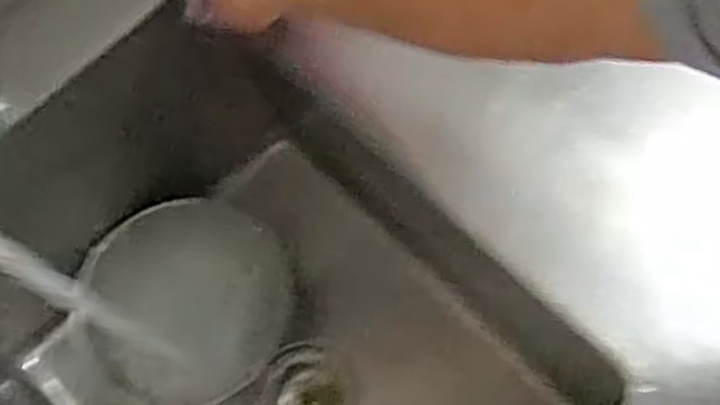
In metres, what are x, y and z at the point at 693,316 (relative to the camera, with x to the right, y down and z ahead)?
(0.245, 0.084, 0.570)

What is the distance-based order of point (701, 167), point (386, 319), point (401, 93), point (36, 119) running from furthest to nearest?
point (386, 319), point (36, 119), point (401, 93), point (701, 167)

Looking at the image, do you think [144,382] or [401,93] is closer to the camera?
[401,93]

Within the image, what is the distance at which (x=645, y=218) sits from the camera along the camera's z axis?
0.595m

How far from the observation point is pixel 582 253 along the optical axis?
23.86 inches

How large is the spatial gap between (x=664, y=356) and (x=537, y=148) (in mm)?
187

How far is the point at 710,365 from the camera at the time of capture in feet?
1.828

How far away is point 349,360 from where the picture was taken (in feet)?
3.022

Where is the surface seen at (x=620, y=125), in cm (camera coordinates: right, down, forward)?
(20.4, -6.0, 61.5)

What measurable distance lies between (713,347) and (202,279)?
0.544m

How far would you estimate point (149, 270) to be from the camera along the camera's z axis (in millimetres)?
885

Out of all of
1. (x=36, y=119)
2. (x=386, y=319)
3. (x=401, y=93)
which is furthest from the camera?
(x=386, y=319)

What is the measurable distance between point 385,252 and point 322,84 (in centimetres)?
33.0

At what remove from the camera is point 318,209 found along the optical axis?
3.153ft

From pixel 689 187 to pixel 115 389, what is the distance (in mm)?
621

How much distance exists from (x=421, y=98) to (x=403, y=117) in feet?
0.069

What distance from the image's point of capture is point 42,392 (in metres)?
0.940

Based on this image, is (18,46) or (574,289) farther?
(18,46)

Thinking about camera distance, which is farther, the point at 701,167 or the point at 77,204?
the point at 77,204

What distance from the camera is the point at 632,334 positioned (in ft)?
1.906

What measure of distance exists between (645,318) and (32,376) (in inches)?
26.96

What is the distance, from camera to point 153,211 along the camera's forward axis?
899mm

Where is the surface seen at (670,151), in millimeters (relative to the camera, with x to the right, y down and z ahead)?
(238, -39, 596)
